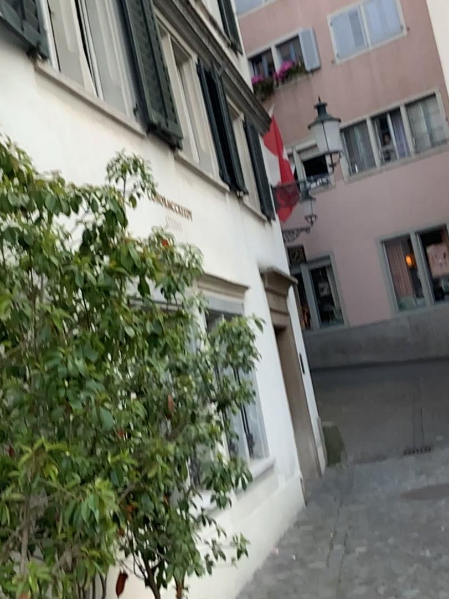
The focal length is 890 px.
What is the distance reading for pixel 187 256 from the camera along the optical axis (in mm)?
3335

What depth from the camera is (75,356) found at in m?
2.70

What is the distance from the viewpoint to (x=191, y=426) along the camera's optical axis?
3.58 meters

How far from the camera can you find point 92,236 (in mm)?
2973

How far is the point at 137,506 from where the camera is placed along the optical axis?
3273 mm

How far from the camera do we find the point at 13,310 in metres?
2.68

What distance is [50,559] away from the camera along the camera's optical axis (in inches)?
103

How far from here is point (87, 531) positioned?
2.59 m

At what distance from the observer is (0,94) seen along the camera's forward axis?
14.4 feet

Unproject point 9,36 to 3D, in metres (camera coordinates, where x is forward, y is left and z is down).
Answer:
(4.59, 1.14, -1.39)
